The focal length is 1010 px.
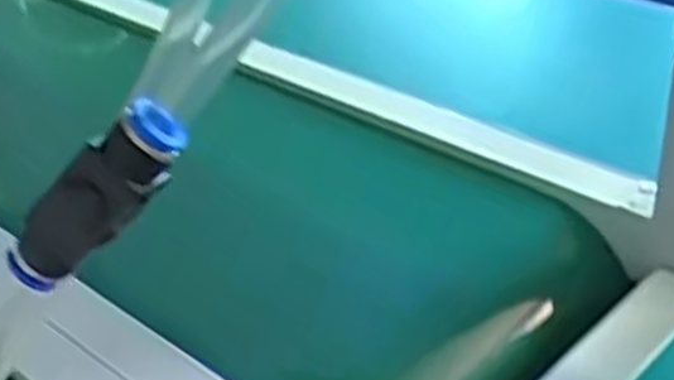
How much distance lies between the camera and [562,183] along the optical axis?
757mm

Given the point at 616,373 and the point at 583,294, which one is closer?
the point at 616,373

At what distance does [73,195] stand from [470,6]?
89.5 cm

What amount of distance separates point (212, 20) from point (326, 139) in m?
0.621

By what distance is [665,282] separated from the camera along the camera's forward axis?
2.308 feet

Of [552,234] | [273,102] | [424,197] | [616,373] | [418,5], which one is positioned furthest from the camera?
[418,5]

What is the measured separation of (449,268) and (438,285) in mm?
24

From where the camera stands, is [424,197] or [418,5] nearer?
[424,197]

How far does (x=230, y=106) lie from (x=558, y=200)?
34.8 centimetres

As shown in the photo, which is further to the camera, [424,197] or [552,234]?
[424,197]

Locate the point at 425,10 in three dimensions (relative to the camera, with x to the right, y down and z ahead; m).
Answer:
(0.099, -0.200, 1.141)

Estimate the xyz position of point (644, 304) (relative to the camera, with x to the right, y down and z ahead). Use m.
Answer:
(0.200, 0.075, 0.666)

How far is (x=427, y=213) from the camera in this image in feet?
2.808

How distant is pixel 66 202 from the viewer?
0.685 ft

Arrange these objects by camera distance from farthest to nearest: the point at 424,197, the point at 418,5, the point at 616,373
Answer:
1. the point at 418,5
2. the point at 424,197
3. the point at 616,373

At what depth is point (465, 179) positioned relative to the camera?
2.680 ft

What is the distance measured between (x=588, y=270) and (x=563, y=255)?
2.2 cm

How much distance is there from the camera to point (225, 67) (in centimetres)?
96.5

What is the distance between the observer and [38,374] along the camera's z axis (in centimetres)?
62.9

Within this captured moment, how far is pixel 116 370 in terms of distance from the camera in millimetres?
627

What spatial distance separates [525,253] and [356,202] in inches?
6.92

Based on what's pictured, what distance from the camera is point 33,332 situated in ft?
2.152

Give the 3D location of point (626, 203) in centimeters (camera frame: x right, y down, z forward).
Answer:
(20.7, 1.0, 73.0)
